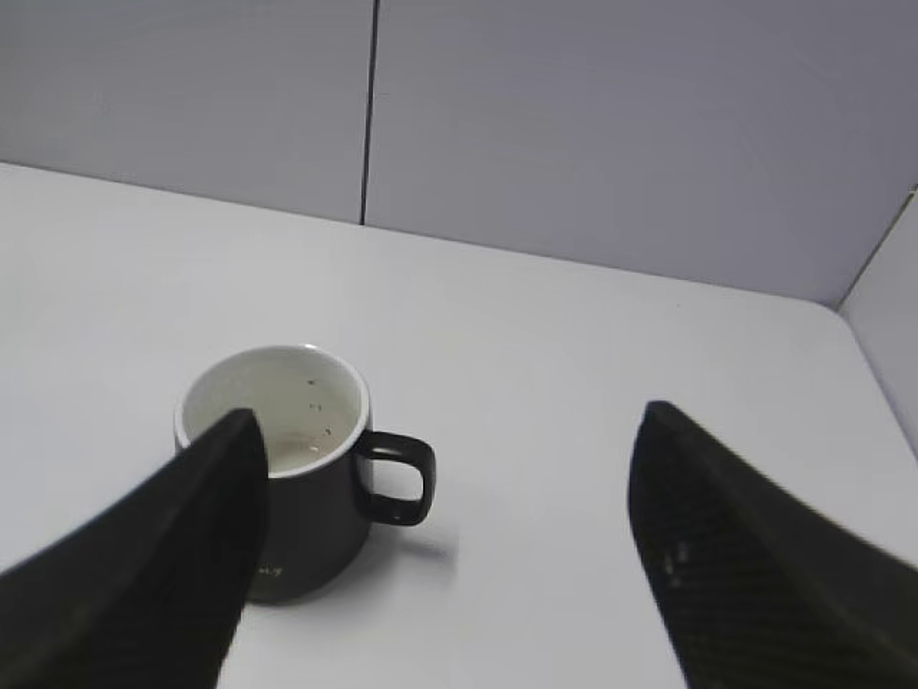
**Question:** From the jaws, how far left or right is the mug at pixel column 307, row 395? Write numbers in words.
**Answer:** left: sixty-eight millimetres

**Question:** What's the approach-axis offset to the mug from the fingertips? Write numbers in words.
**Answer:** one hundred ninety-eight millimetres

